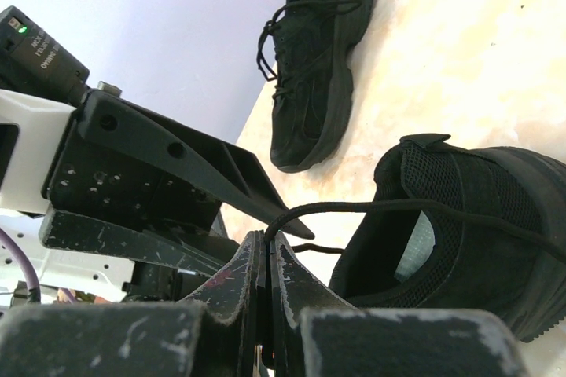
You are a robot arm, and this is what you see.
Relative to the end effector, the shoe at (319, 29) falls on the right.
